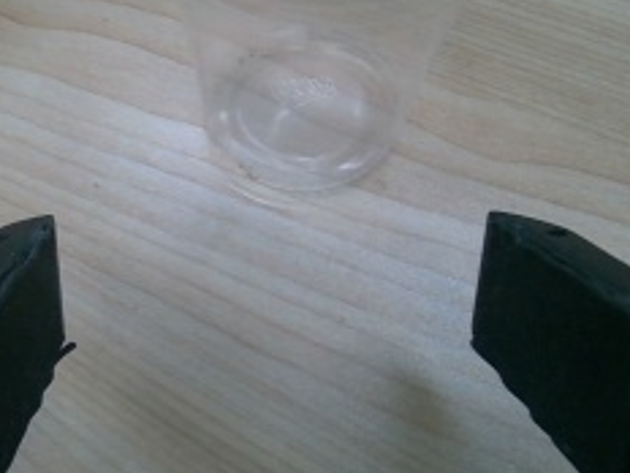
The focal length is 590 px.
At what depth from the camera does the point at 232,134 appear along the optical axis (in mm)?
133

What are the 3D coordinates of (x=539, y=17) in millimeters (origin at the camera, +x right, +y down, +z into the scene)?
(61, -61, 173)

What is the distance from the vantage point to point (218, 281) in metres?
0.127

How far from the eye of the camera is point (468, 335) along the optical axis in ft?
0.420

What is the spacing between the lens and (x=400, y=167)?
14.6 centimetres

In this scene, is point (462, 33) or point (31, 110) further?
point (462, 33)

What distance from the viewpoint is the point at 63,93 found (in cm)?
14.7

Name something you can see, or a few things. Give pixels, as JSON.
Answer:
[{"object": "cup", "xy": [308, 31]}]

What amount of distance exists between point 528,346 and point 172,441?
6.5 centimetres

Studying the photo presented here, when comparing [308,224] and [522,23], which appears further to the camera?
[522,23]

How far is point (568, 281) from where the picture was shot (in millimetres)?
81

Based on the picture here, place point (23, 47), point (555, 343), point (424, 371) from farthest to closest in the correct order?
point (23, 47) → point (424, 371) → point (555, 343)

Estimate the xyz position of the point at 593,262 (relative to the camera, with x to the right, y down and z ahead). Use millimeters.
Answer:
(35, 3, 83)

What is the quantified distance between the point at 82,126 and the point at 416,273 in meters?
0.089

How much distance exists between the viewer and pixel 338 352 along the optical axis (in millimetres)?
123

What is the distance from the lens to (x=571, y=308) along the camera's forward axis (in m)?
0.081

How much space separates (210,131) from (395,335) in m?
0.063

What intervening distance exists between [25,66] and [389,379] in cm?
12.3
